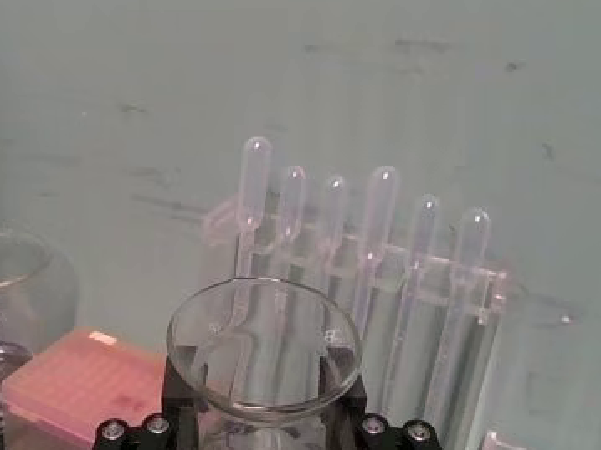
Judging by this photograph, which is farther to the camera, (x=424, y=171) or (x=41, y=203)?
(x=41, y=203)

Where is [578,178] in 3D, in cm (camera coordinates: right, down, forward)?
(14.0, -2.5, 35.0)

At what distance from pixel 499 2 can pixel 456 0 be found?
21 millimetres

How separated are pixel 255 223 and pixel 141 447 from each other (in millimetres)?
253

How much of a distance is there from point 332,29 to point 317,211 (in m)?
0.107

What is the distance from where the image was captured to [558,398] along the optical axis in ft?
1.299

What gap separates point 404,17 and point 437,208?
0.105 metres

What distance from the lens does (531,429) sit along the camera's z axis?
1.336 feet

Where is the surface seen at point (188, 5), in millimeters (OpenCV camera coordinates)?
(-67, -132, 382)

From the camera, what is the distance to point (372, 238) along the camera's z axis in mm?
385

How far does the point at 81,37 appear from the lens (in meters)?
0.412

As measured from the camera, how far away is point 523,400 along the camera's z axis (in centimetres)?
40.3

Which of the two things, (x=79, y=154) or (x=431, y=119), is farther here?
(x=79, y=154)

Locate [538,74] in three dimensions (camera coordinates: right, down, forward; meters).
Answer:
(0.118, -0.076, 0.338)

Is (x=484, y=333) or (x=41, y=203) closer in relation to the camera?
(x=484, y=333)

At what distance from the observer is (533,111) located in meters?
0.345

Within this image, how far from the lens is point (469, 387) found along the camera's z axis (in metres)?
0.400

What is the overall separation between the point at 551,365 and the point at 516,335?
0.081 feet

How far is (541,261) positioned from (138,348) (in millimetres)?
266

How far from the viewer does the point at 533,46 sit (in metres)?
0.334

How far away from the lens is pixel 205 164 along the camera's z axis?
41.5 cm
